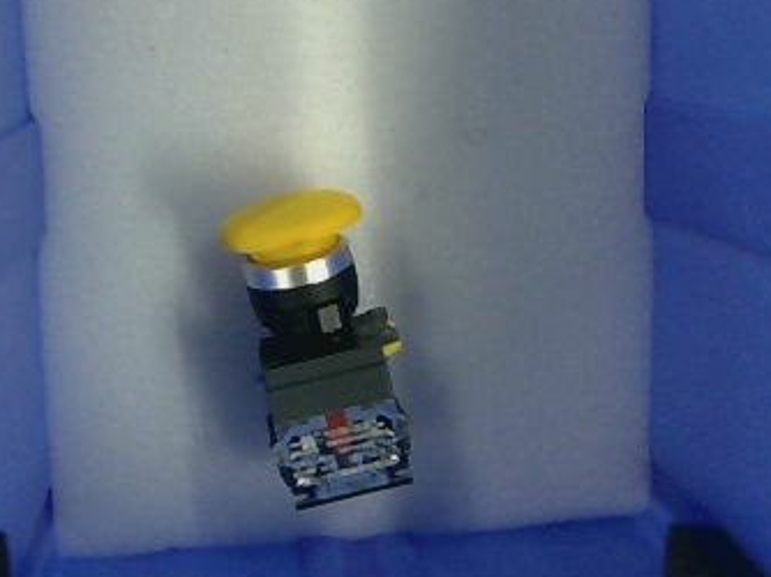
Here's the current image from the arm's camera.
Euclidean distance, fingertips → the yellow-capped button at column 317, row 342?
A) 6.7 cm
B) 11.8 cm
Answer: B)
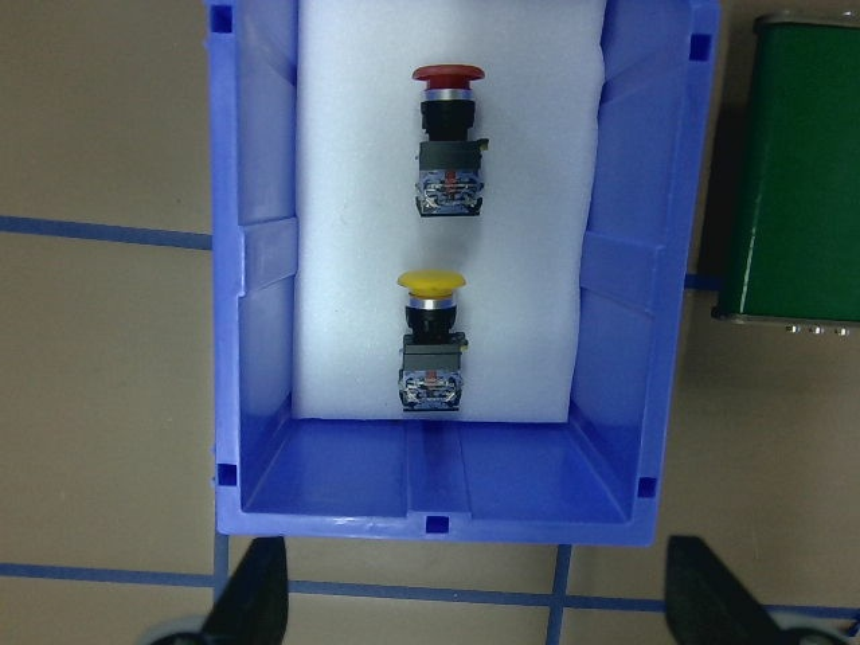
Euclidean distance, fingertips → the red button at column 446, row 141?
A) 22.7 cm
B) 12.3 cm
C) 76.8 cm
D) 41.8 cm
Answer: A)
